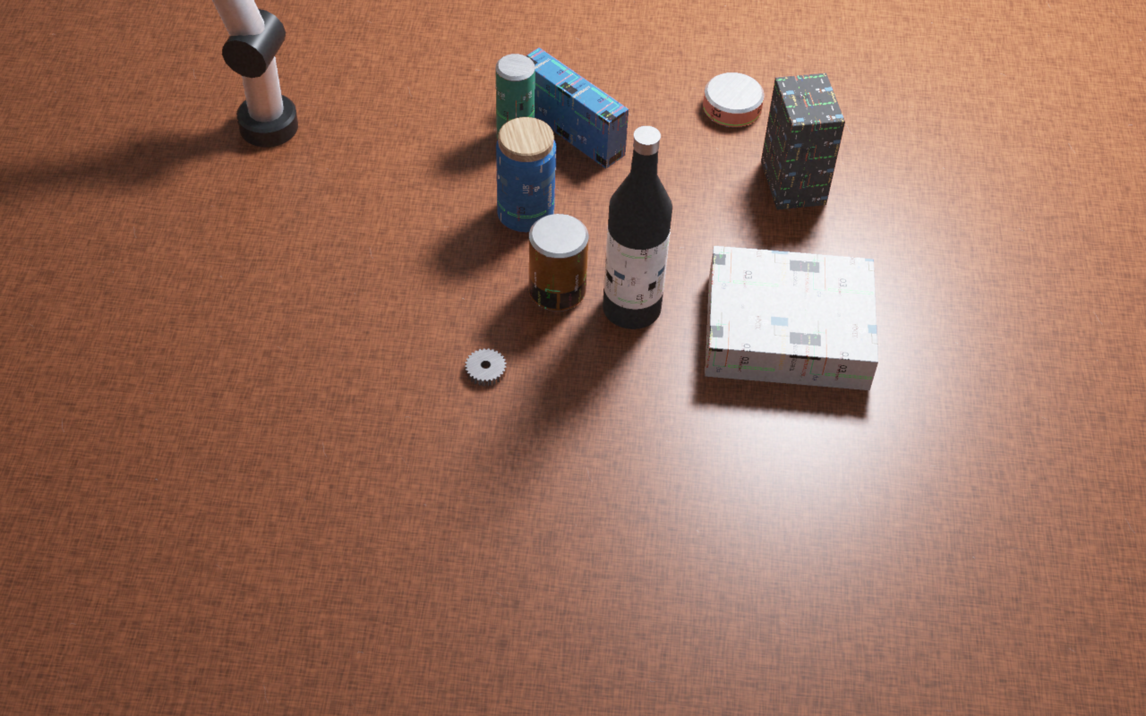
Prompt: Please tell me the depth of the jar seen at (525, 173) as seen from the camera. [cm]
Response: 194 cm

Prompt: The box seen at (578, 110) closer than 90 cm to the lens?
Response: nope

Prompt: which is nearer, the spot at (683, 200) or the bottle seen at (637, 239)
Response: the bottle seen at (637, 239)

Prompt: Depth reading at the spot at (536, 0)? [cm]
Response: 233 cm

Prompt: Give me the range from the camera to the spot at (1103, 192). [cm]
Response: 211 cm

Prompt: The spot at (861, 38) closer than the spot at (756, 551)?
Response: nope

